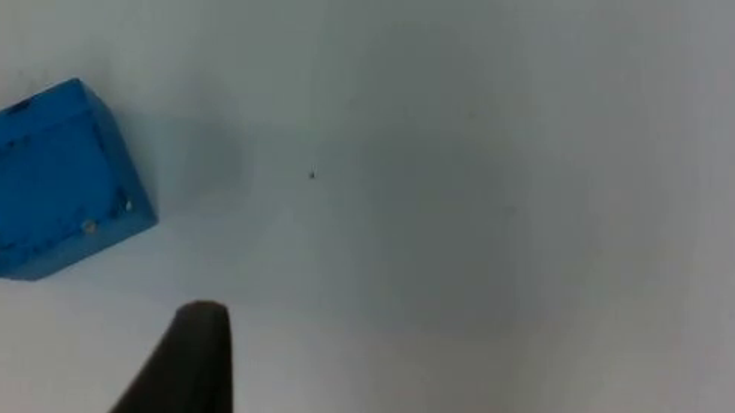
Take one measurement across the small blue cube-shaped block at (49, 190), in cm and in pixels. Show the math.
Real span ≈ 5.9 cm
Edges: (12, 106), (80, 258)
Apparent span = √((80 − 12)² + (258 − 106)²) = 167 px
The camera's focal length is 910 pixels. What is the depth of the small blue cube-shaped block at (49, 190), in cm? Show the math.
Depth = focal length × real span / apparent span = 910 × 5.9 / 167 = 32.1 cm
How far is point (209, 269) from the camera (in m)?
0.339
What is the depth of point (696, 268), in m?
0.330
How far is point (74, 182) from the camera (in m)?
0.297
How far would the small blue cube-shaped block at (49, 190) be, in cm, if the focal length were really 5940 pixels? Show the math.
Depth = focal length × real span / apparent span = 5940 × 5.9 / 167 = 209.9 cm
